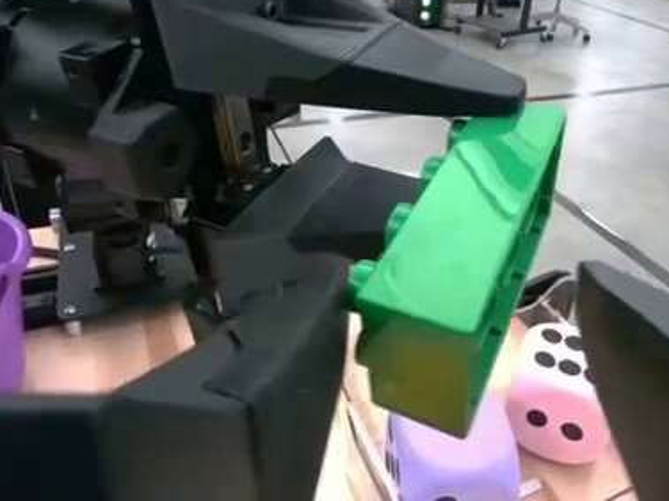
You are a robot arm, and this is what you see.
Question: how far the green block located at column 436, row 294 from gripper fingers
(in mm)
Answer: 18 mm

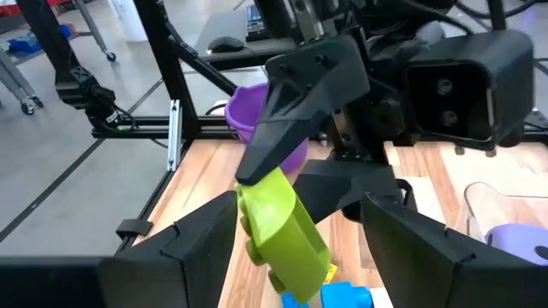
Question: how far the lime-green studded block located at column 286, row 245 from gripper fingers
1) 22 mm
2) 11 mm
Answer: 1)

